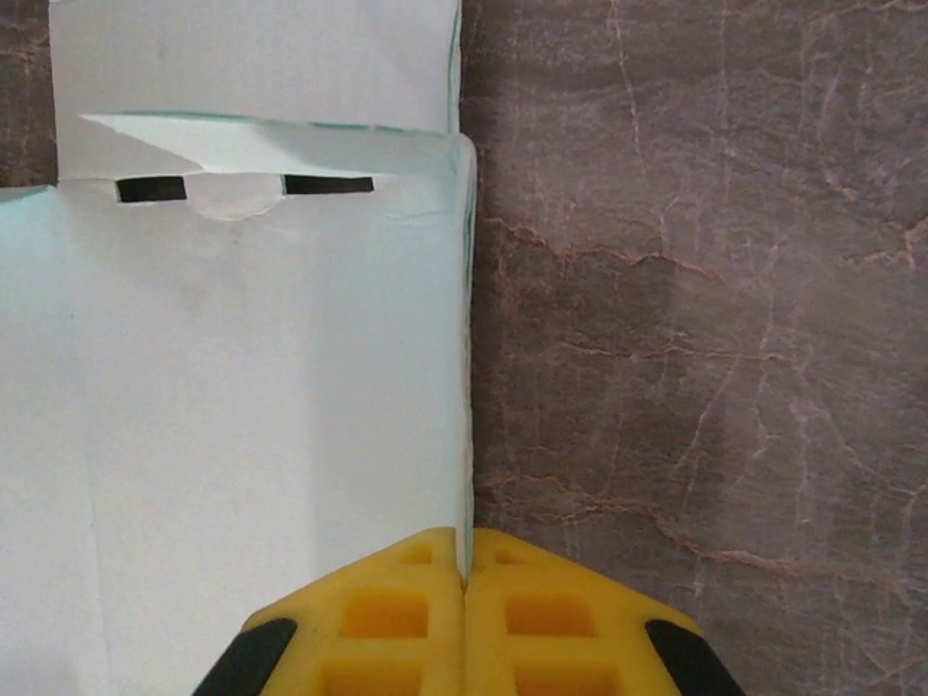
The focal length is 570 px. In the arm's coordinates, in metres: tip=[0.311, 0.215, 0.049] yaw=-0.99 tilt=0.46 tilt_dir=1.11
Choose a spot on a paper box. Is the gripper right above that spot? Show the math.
Paper box: pixel (237, 296)
Where the gripper would land: (506, 496)
Offset right in the image ≈ -0.060 m
Offset up in the image ≈ 0.044 m
Image right, in the arm's axes = (cos(yaw), sin(yaw)) = (cos(-0.99), sin(-0.99)) = (0.549, -0.836)
Image up, in the arm's axes = (-sin(yaw), cos(yaw)) = (0.836, 0.549)
Move = offset right × image right + offset up × image up = -0.060 × (0.549, -0.836) + 0.044 × (0.836, 0.549) = (0.004, 0.074) m
Target = tip + move = (0.311, 0.215) + (0.004, 0.074) = (0.315, 0.289) m
Distance to move = √(0.004² + 0.074²) = 0.074 m
Lined up (within 0.02 m)? 0.074 ≥ 0.02, so no
